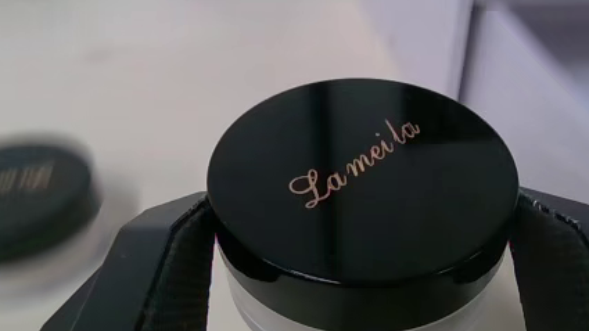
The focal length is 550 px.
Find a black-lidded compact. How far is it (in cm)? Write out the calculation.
Location: (362, 194)
Endpoints: (218, 222), (509, 222)
Apparent span = 509 − 218 = 291 px
True span ≈ 4.2 cm
Distance = focal length × true span / apparent span = 550 × 4.2 / 291 = 7.9 cm
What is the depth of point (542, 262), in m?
0.080
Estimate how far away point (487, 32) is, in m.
0.192
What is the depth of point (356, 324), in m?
0.076
